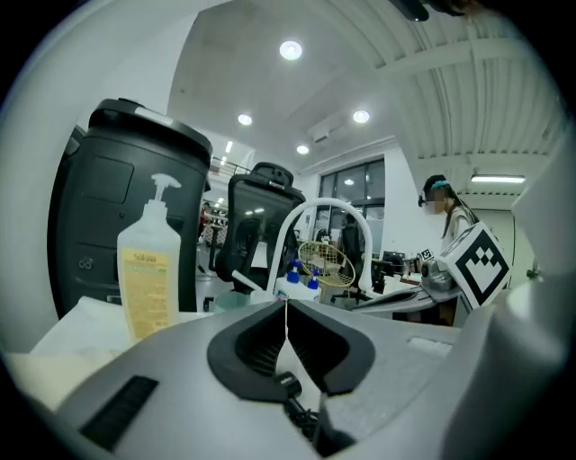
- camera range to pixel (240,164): 226.0 inches
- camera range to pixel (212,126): 168.7 inches
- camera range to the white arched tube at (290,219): 11.7 inches
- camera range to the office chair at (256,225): 33.7 inches
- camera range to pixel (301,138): 202.3 inches
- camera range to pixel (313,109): 143.1 inches
